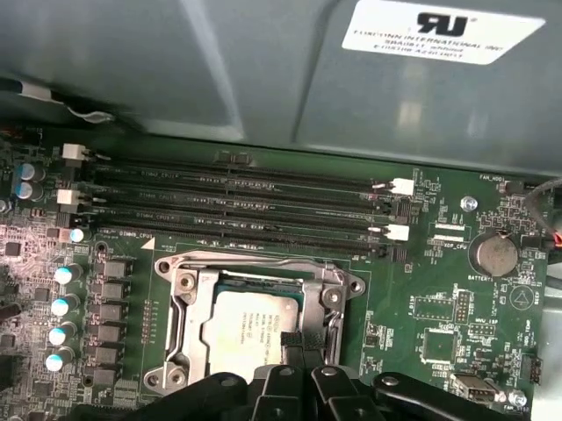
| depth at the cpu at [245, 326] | 17cm |
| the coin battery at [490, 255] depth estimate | 17cm |
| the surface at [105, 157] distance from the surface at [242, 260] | 8cm |
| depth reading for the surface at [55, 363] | 16cm |
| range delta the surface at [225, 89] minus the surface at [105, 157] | -6cm |
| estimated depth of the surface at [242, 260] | 17cm |
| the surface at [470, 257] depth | 17cm |
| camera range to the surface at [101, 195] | 17cm |
